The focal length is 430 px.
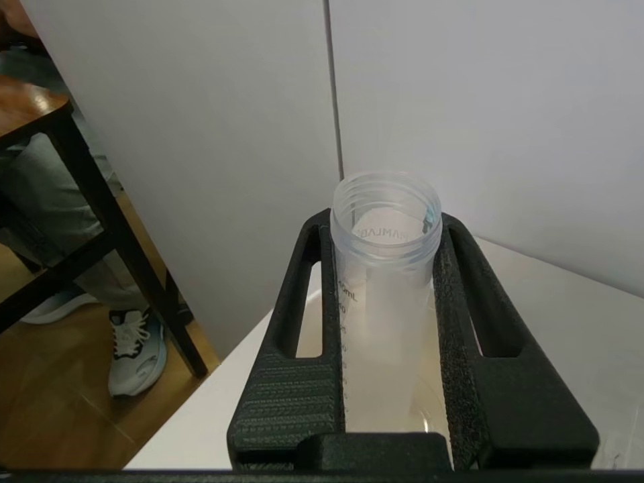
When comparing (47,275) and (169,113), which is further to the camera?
(47,275)

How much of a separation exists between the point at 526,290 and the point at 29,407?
1362mm

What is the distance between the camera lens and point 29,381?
1262 mm

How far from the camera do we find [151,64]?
456 millimetres

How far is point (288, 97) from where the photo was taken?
0.37 metres

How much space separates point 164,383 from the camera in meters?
1.20

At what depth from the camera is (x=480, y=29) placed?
9.19 inches

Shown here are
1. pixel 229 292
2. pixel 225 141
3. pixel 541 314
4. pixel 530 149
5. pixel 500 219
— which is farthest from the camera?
pixel 229 292

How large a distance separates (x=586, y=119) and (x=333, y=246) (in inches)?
7.54

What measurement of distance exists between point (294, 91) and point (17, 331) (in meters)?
1.46

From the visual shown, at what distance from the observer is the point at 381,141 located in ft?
1.08

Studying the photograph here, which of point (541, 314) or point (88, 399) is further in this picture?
point (88, 399)

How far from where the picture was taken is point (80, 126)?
2.294 feet

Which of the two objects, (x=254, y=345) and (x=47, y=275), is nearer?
(x=254, y=345)

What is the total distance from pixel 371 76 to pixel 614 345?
9.17 inches

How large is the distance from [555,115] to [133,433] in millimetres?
1198

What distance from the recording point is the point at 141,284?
91.5 cm

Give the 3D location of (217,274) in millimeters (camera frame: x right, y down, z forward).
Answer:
(-179, 57, 758)

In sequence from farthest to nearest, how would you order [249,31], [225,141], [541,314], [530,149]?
[225,141], [249,31], [541,314], [530,149]

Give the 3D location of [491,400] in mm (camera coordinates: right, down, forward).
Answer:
(27, 26, 68)

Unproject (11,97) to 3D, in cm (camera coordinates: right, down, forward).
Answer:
(-43.2, -20.1, 62.2)

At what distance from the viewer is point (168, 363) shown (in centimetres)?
124.4

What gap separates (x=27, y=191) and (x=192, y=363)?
2.005ft
